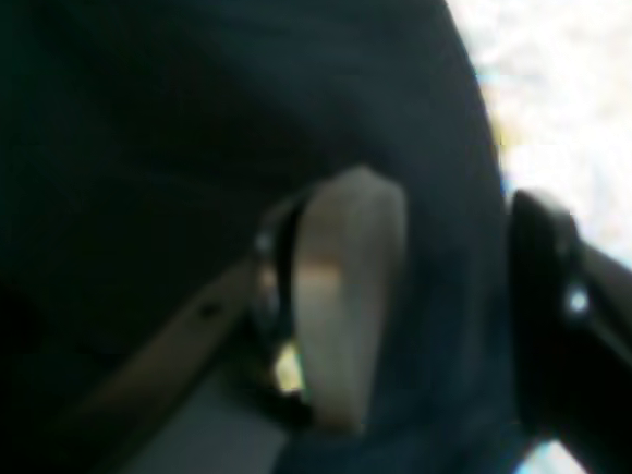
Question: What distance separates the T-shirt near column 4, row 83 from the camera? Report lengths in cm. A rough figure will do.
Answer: Roughly 23 cm.

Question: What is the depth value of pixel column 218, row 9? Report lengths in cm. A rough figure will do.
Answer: 22 cm.

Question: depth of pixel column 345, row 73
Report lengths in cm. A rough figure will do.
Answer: Close to 21 cm.

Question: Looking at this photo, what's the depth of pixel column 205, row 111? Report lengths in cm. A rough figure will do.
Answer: 22 cm or so.

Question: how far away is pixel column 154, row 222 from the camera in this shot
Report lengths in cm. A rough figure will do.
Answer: 22 cm.

